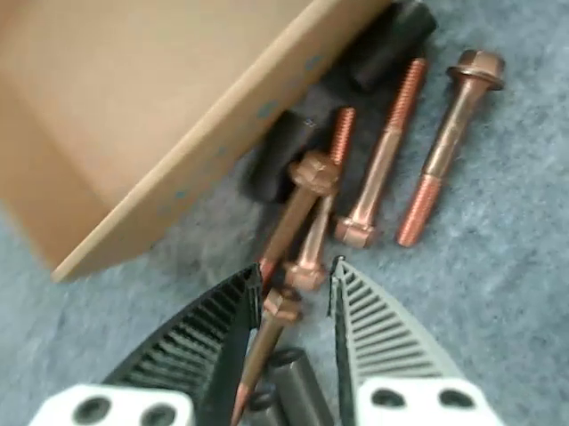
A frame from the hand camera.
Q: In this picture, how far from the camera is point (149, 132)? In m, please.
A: approximately 0.182 metres
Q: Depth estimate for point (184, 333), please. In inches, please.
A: approximately 3.8 inches
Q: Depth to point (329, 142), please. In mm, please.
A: approximately 164 millimetres
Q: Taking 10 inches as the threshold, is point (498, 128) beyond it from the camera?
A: no
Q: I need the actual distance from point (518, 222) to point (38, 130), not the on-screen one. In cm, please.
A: approximately 21.4 centimetres
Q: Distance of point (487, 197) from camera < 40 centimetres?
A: yes
